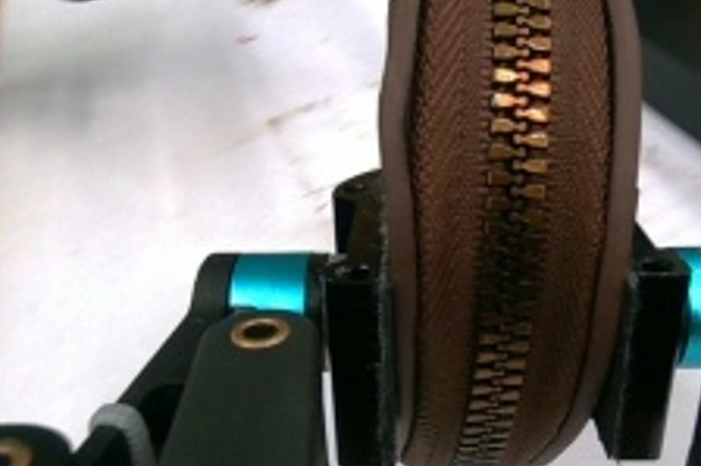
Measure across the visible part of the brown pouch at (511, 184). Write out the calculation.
Actual size ≈ 2.9 cm
Endpoints: (386, 184), (633, 184)
Size in pixels = 633 − 386 = 247 px
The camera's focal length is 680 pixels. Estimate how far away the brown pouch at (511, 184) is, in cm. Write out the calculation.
Depth = focal length × actual size / size in pixels = 680 × 2.9 / 247 = 8.0 cm
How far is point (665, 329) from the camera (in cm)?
8.7
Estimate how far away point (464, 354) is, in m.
0.086
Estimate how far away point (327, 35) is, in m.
0.367
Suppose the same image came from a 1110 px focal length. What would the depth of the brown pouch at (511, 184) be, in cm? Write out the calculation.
Depth = focal length × actual size / size in pixels = 1110 × 2.9 / 247 = 13.0 cm
